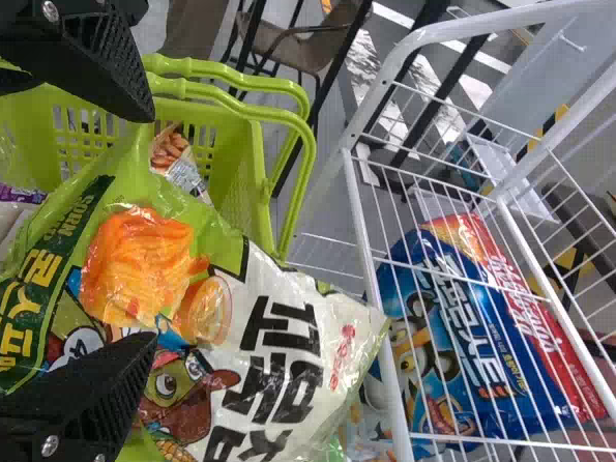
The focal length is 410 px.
### What's the camera depth reading for the spot at pixel (80, 442)? I need it in centimetres.
10.7 centimetres.

### How far from the camera would you say the spot at pixel (437, 385) is? I need it in centimetres.
44.5 centimetres.

### The spot at pixel (49, 413) nearer to the lens than the spot at pixel (384, 195)?
Yes.

